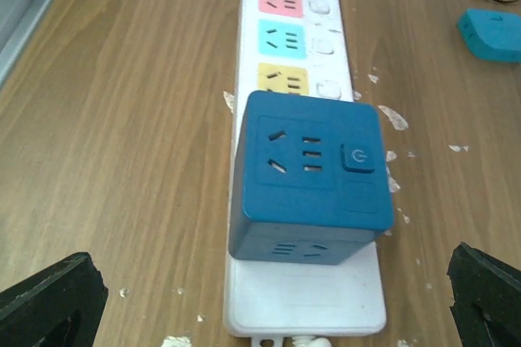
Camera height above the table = 21.3 cm
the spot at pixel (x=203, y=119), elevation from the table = 0.0 cm
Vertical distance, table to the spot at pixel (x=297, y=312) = 3.1 cm
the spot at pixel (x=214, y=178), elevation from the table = 0.0 cm
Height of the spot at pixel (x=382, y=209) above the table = 9.0 cm
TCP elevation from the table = 11.6 cm
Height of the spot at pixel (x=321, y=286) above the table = 3.2 cm
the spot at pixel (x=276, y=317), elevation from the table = 3.0 cm
